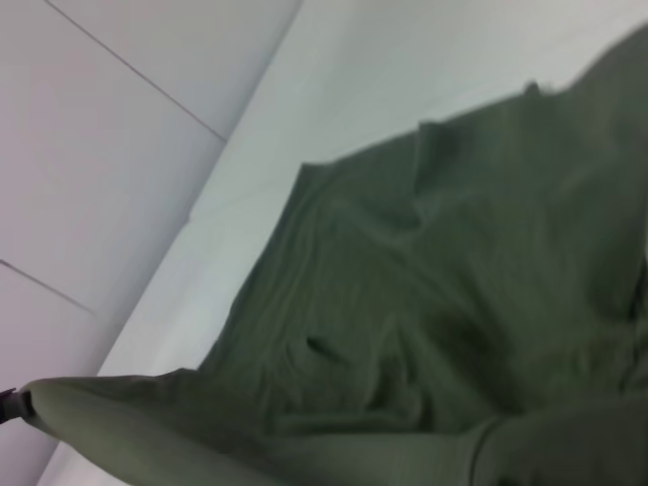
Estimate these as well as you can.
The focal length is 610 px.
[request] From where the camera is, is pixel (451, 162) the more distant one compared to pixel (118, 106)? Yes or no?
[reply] no
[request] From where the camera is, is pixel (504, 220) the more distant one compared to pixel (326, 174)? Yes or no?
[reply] no
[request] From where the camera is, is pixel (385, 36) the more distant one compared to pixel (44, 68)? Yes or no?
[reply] no
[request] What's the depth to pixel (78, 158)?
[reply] about 1.019 m
